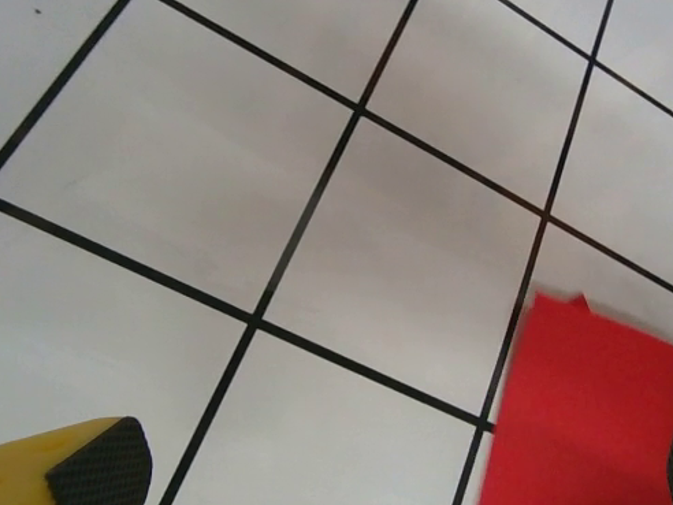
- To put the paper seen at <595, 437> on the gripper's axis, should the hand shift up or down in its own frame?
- down
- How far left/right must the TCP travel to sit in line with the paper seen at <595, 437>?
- right by 8.3 centimeters
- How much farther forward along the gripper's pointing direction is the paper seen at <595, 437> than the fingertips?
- around 10.6 centimeters
